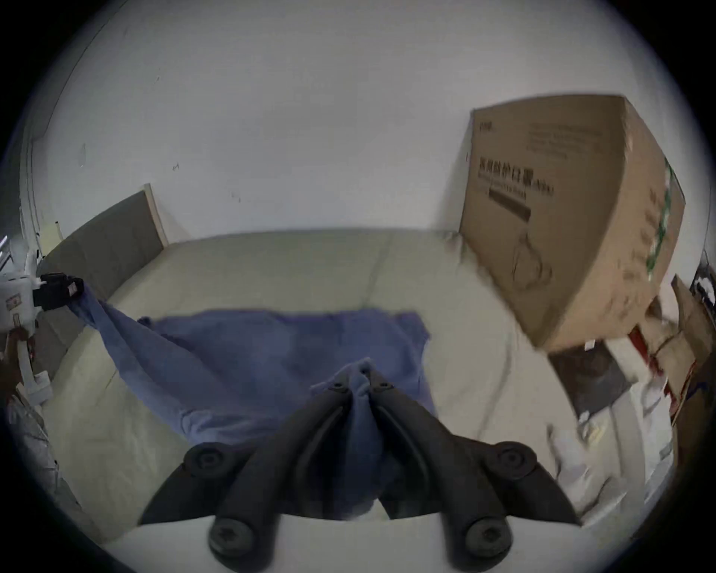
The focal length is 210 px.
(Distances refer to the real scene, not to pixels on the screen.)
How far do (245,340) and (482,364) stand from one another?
412 millimetres

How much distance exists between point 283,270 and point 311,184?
0.373 m

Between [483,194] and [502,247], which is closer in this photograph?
[502,247]

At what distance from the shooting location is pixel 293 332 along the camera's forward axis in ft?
1.175

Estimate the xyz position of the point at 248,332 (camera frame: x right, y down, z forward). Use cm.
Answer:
(-20.0, 8.4, 35.1)

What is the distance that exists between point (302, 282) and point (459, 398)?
1.350ft

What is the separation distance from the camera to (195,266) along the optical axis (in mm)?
612

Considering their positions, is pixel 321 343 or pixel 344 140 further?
pixel 344 140

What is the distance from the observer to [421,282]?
19.53 inches

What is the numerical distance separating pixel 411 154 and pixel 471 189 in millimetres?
244

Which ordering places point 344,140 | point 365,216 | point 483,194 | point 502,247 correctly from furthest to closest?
point 365,216 > point 344,140 > point 483,194 > point 502,247

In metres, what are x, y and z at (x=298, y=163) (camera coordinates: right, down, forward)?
(-0.215, -0.447, 0.670)

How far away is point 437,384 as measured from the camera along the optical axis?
0.283 m

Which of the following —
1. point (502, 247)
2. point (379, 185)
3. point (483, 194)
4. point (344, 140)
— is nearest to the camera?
point (502, 247)

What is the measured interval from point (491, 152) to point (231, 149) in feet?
3.006

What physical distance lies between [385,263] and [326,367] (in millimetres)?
347

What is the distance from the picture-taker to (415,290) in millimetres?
474

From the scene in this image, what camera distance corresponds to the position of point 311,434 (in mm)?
62

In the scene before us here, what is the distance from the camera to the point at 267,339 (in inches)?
13.41

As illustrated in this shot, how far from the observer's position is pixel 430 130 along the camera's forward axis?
56.9 cm

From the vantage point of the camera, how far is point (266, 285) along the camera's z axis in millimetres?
503

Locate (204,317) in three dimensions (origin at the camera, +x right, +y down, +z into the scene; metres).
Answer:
(-0.337, 0.066, 0.384)
